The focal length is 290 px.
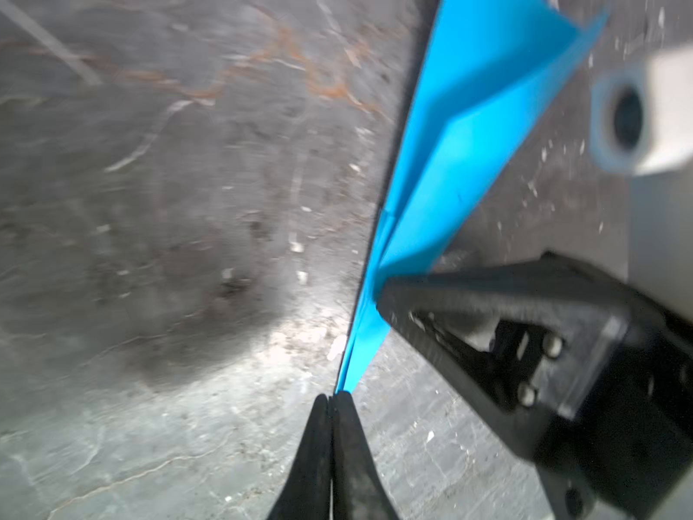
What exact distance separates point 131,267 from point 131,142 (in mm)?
38

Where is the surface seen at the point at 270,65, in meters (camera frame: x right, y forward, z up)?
(-0.028, 0.100, 0.065)

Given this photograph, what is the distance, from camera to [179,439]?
115 mm

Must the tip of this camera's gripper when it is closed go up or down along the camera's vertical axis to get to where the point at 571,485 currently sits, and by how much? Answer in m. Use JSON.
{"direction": "down", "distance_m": 0.022}

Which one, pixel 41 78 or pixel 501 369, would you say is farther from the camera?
pixel 501 369

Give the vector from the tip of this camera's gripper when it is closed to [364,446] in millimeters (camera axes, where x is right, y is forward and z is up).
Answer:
(10, -20, 3)

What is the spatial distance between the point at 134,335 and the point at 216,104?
81 millimetres

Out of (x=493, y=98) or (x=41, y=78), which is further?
(x=493, y=98)

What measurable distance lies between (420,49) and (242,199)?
3.84 inches

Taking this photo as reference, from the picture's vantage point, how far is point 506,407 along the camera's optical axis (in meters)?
0.119

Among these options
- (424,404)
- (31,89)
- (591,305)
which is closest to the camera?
(31,89)

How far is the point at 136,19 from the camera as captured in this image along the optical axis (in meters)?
0.082

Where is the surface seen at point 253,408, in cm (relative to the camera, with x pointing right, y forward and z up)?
(-4.1, 12.6, -6.0)

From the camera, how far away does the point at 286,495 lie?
0.211 feet

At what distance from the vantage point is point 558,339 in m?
0.104

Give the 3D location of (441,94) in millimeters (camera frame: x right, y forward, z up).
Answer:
(43, 131, 70)

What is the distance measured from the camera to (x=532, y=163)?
170 mm

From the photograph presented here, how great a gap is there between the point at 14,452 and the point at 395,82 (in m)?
0.186

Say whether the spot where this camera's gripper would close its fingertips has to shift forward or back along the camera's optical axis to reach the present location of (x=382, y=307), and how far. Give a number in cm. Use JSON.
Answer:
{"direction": "forward", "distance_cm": 3.7}

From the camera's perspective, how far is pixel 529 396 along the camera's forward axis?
11.1 centimetres

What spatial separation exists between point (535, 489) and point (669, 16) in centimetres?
33.8

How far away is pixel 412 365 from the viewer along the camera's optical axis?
16.2 centimetres

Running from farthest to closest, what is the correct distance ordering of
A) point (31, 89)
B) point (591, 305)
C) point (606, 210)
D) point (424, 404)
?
1. point (606, 210)
2. point (424, 404)
3. point (591, 305)
4. point (31, 89)

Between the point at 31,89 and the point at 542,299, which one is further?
the point at 542,299

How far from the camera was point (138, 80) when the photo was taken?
0.279 feet

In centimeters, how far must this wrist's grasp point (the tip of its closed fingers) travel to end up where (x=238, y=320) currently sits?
4.9

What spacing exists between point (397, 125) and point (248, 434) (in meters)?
0.143
